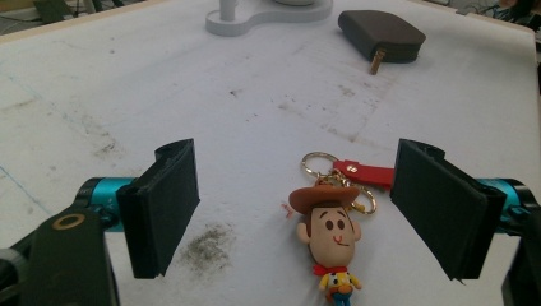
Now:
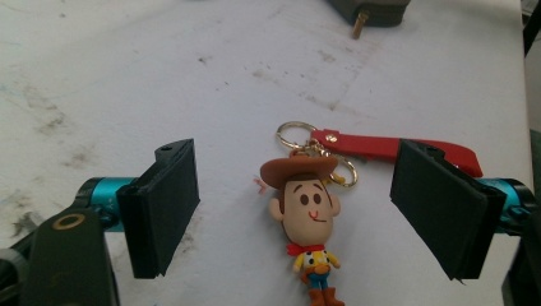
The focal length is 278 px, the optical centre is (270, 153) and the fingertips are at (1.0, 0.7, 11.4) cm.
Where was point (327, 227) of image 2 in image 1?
[349, 251]
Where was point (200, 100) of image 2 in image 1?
[232, 130]
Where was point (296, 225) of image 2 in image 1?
[322, 247]
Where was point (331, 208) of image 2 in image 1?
[353, 233]
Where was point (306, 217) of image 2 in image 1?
[331, 241]
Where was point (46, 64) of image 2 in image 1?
[99, 95]
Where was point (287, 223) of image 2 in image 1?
[313, 246]
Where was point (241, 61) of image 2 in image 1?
[268, 94]
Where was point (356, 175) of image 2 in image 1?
[375, 204]
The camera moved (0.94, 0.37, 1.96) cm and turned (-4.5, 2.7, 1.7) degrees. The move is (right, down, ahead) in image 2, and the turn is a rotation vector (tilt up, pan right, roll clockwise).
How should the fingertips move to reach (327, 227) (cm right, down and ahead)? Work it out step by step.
Match in image 1: (349, 251)
Lens distortion: small
Corrected for the turn = (349, 251) rotated by (4.5, -2.7, -1.7) degrees = (336, 224)
Parallax in x = 336 - 327 = 9 px, too small to triangulate
Estimated depth ≈ 13.0 cm
Right of the camera = (x - centre x) × depth / focal length = (327 - 270) × 13.0 / 278 = 2.7 cm
Down from the camera = (y - centre y) × depth / focal length = (227 - 153) × 13.0 / 278 = 3.5 cm
Offset = (right, down, depth) - fingertips = (2.7, 3.5, 13.0) - (1.0, 0.7, 11.4) = (1.7, 2.8, 1.6) cm
Between the fingers? no
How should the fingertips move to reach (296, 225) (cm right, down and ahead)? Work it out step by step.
Match in image 1: (322, 247)
Lens distortion: small
Corrected for the turn = (322, 247) rotated by (4.5, -2.7, -1.7) degrees = (310, 221)
Parallax in x = 310 - 296 = 14 px
Pixels from centre = 310 - 270 = 40 px
Depth = (focal length × move right - pixels from centre × move ahead) / parallax = (278 × 0.94 - 40 × 1.96) / 14 = (261.32 - 78.4) / 14 = 182.92 / 14 = 13.1 cm
Right of the camera = (x - centre x) × depth / focal length = (296 - 270) × 13.1 / 278 = 1.2 cm
Down from the camera = (y - centre y) × depth / focal length = (225 - 153) × 13.1 / 278 = 3.4 cm
Offset = (right, down, depth) - fingertips = (1.2, 3.4, 13.1) - (1.0, 0.7, 11.4) = (0.2, 2.7, 1.7) cm
Between the fingers? no
